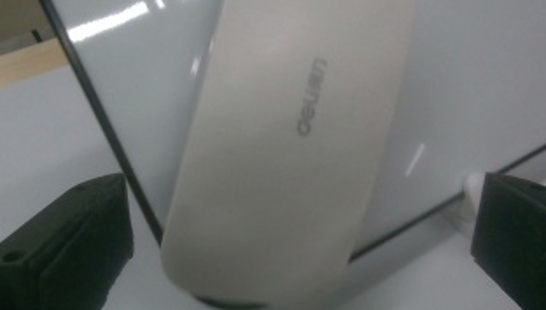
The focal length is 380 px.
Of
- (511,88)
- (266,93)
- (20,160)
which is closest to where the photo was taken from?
(266,93)

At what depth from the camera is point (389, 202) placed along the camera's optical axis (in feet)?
0.53

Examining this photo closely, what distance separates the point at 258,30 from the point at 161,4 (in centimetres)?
3.2

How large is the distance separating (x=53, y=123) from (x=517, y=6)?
0.948 feet

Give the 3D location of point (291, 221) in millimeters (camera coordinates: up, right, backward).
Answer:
(-23, 6, -132)

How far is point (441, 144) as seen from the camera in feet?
0.55

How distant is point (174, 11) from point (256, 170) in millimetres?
58

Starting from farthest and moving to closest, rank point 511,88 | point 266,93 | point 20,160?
point 20,160, point 511,88, point 266,93

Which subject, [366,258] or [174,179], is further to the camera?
[366,258]

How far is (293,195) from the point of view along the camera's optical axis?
0.425 ft

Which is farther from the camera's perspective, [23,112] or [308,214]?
[23,112]

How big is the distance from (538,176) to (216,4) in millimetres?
191

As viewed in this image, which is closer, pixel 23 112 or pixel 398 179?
pixel 398 179

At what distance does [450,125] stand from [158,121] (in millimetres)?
122

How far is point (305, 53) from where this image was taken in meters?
0.12

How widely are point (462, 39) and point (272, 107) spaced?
0.317 feet

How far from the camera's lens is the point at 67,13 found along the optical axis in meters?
0.11

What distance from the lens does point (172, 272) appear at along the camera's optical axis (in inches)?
5.18

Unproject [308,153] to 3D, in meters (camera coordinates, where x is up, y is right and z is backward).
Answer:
(0.001, 0.012, -0.128)

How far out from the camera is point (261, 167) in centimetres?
12.5

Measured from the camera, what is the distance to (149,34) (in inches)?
4.80

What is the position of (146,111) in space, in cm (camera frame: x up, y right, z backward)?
(1.4, -4.2, -12.4)

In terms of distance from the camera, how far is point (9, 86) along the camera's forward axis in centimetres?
30.3
